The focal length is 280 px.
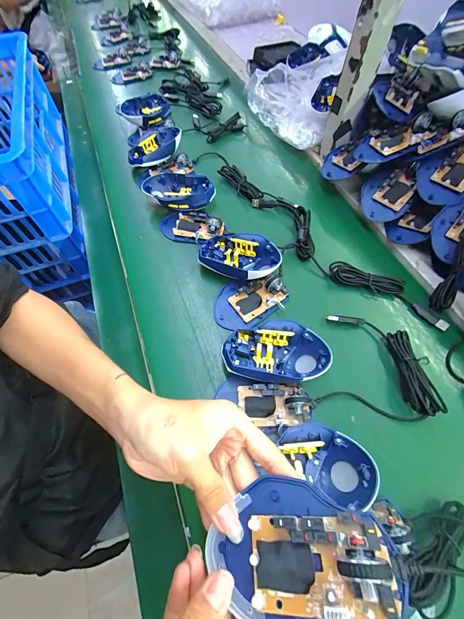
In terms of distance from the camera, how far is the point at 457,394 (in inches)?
13.70

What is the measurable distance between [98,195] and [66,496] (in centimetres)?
46.5

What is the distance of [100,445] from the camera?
0.364 metres

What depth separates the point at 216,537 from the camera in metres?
0.202

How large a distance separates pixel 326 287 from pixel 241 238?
0.481 feet

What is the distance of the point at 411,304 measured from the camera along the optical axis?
40.1 cm

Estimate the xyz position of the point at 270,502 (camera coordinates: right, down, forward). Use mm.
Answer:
(26, 135, 207)

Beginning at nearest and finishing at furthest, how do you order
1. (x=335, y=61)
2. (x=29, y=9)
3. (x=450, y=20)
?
1. (x=450, y=20)
2. (x=335, y=61)
3. (x=29, y=9)

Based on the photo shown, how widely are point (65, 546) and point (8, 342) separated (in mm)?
243

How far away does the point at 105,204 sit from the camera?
483 millimetres

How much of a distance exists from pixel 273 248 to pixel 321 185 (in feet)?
0.743

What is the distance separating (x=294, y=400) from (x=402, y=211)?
34.3cm

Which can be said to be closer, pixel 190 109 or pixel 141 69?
pixel 190 109

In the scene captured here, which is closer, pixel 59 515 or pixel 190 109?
pixel 59 515

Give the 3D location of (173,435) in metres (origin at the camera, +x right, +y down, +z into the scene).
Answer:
(-0.042, 0.088, 0.202)

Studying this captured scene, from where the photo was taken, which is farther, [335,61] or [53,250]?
[335,61]

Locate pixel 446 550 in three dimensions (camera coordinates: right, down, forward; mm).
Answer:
(181, 204, 262)

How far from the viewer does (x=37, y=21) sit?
3.628 feet

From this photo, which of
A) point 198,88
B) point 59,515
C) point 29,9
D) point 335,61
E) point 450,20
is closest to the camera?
point 59,515

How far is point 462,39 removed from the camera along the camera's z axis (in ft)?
1.385

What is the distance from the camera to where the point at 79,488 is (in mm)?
341

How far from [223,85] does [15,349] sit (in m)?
0.753

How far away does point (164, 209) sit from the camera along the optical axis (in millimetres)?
483
